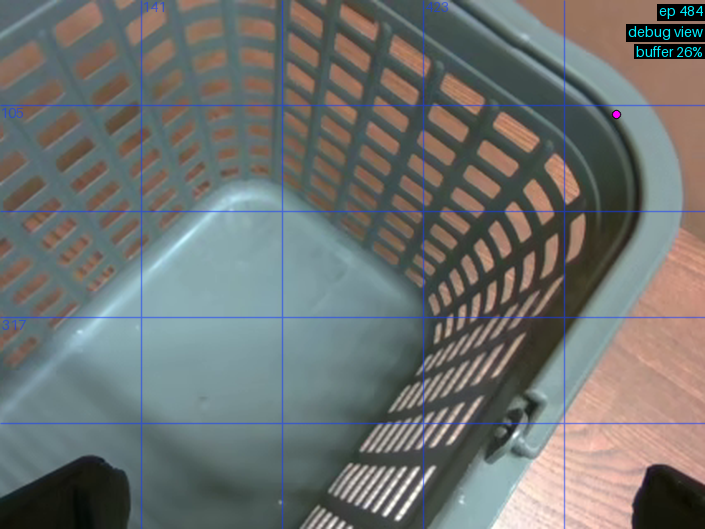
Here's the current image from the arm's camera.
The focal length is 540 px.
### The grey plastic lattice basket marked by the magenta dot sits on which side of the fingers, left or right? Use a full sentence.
With respect to the fingers, the grey plastic lattice basket marked by the magenta dot is located on the right.

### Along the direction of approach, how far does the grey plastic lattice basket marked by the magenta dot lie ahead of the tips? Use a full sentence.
The forward distance from the fingertips along the gripper's pointing direction to the grey plastic lattice basket marked by the magenta dot is 173 millimetres.

